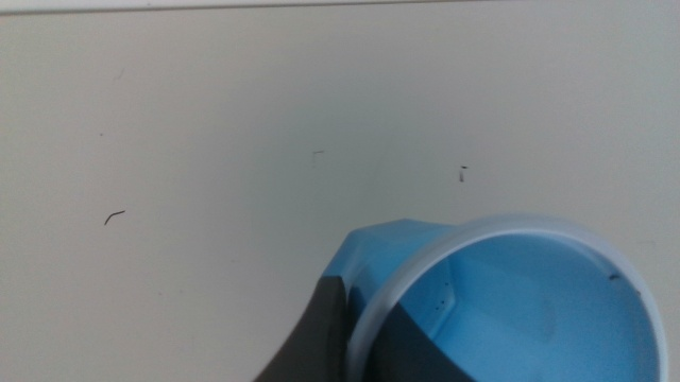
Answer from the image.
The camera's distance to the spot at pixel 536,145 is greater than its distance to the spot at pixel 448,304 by 0.22 m.
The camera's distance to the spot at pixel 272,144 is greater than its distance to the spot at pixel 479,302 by 0.20 m.
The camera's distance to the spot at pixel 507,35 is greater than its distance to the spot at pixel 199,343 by 0.08 m.
